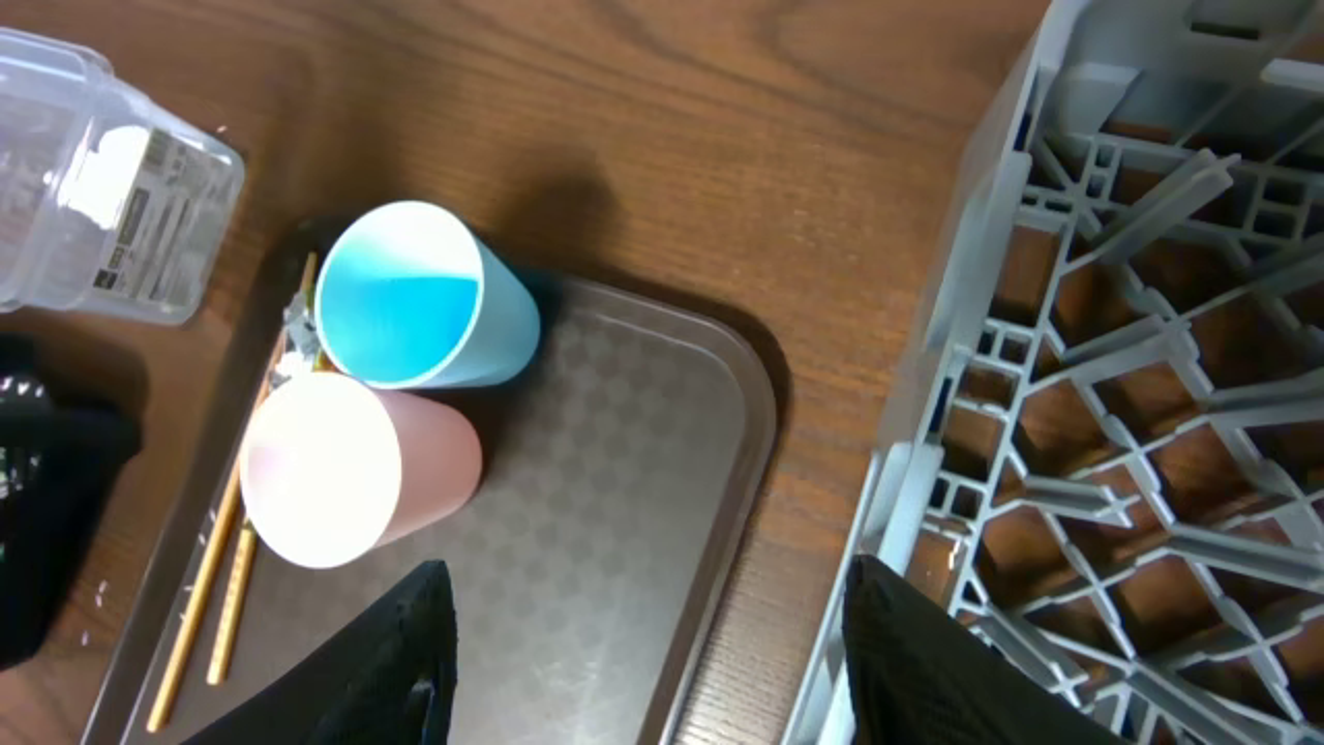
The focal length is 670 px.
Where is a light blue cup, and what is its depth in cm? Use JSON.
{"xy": [425, 313], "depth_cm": 32.2}
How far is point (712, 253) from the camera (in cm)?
32.9
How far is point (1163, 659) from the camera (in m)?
0.25
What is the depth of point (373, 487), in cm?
26.0
